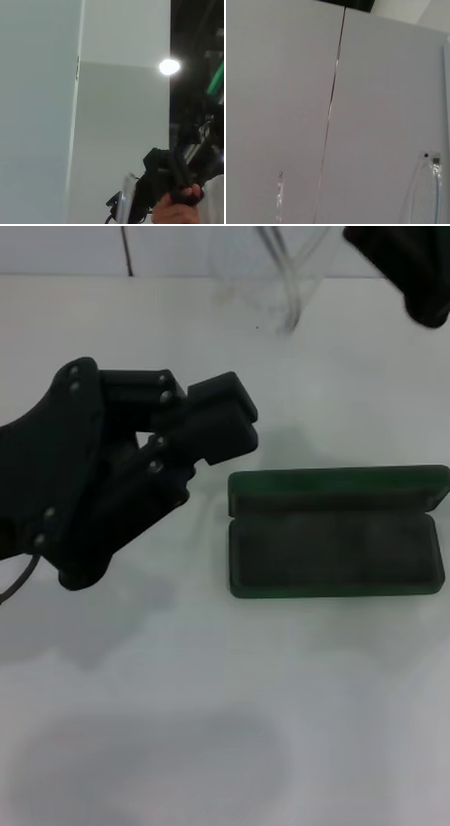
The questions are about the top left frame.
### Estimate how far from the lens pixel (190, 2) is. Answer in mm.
4585 millimeters.

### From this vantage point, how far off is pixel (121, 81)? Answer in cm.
206.3 centimeters.

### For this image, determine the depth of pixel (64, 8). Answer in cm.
99.7 centimeters.

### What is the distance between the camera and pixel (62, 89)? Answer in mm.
937 millimeters.

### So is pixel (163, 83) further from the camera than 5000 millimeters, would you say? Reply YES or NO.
NO.

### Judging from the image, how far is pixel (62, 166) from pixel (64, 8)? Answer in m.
0.289 meters.

